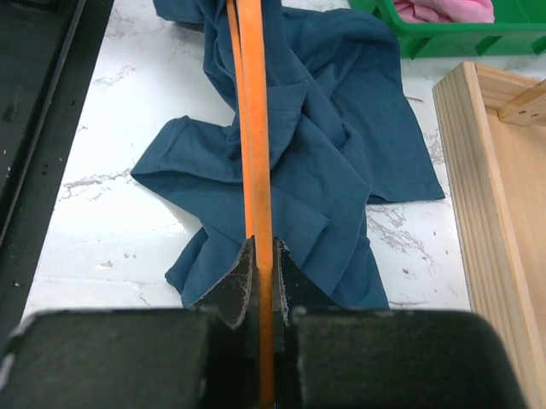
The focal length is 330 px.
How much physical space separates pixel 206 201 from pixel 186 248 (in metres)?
0.04

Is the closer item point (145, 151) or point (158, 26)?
point (145, 151)

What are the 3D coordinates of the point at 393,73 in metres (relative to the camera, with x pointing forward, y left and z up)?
(0.401, -0.148, 0.159)

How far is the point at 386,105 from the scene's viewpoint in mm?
388

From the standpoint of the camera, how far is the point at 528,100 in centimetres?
40.1

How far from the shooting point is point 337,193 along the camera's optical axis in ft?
0.84

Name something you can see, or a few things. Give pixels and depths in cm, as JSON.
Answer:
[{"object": "orange bar", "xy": [253, 127], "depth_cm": 9.4}, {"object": "t-shirt", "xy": [333, 153], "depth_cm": 25.2}]

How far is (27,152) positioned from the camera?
0.886 ft

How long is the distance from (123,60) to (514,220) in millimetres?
460

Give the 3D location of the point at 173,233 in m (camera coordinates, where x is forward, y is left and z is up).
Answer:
(0.278, 0.082, -0.023)

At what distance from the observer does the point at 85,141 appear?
0.926 feet

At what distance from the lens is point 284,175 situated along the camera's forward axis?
26.9 cm

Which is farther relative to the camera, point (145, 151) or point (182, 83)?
point (182, 83)

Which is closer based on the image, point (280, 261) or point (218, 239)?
point (280, 261)

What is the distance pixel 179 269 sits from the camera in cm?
25.4

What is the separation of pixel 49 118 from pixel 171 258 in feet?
0.54

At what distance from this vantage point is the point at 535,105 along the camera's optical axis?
1.326 ft

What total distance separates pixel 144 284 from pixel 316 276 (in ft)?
0.44
